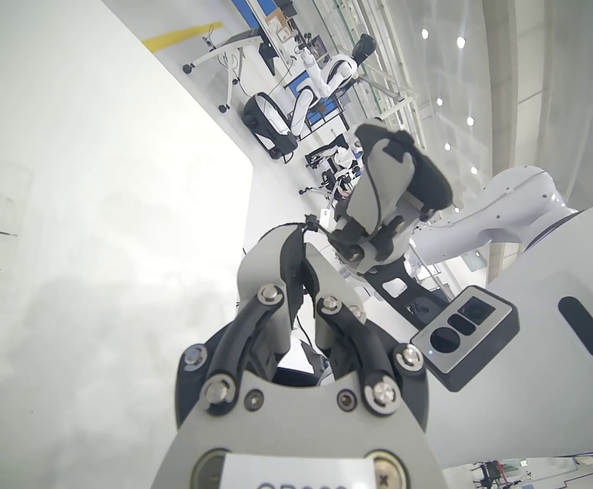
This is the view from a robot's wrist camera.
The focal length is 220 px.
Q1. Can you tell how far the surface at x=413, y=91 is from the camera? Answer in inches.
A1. 189.8 inches.

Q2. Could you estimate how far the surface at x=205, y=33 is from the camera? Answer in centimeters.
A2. Roughly 254.3 centimeters from the viewpoint.

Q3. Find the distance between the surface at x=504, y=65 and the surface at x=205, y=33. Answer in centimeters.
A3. The distance is about 441.7 centimeters.

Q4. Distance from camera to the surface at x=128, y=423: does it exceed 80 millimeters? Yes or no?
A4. Yes

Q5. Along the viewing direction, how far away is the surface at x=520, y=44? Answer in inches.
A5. About 102.2 inches from the camera.

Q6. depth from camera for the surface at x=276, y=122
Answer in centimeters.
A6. Maybe 236.3 centimeters.

